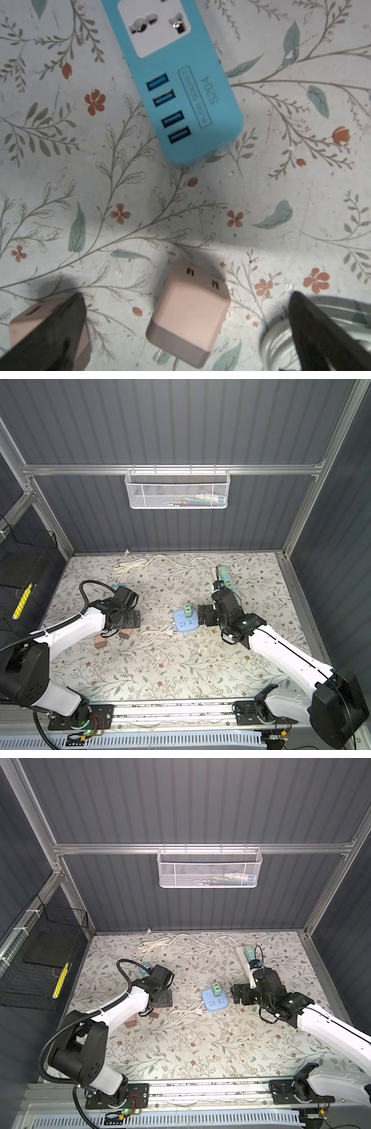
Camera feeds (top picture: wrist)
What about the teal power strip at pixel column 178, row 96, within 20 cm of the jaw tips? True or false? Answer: True.
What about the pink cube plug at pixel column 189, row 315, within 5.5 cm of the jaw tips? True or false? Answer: True.
